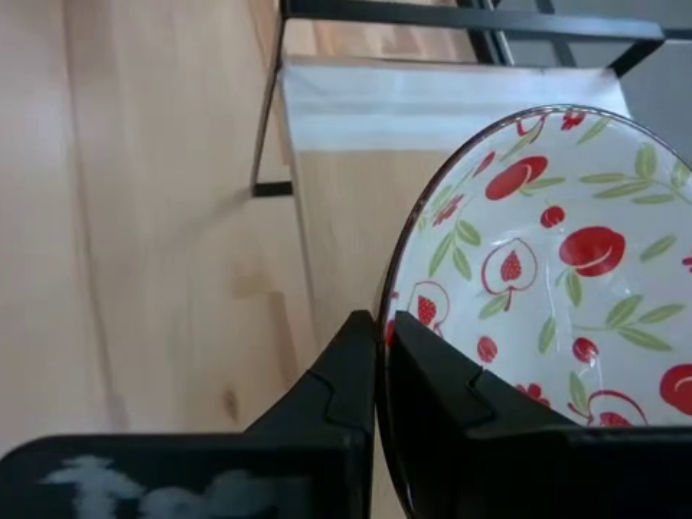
### What's the range from the camera to the spot at [49, 345]? Answer in a sentence.
Looking through the camera, the spot at [49, 345] is about 28 centimetres away.

### what is distance of the spot at [253, 143] to the camera
Answer in a sentence.
The spot at [253, 143] has a depth from the camera of 36 centimetres.

### Can you tell how far the spot at [68, 110] is from the camera? Answer in a sentence.
The spot at [68, 110] has a depth from the camera of 33 centimetres.

### What's the range from the camera to the spot at [537, 225]? Answer in a sentence.
The spot at [537, 225] is at a depth of 14 centimetres.

### what is distance of the spot at [120, 332] to the camera
Answer in a sentence.
The spot at [120, 332] is at a depth of 30 centimetres.

### Quick one: depth of the spot at [88, 225]? Answer in a sentence.
The spot at [88, 225] lies at roughly 31 centimetres from the camera.

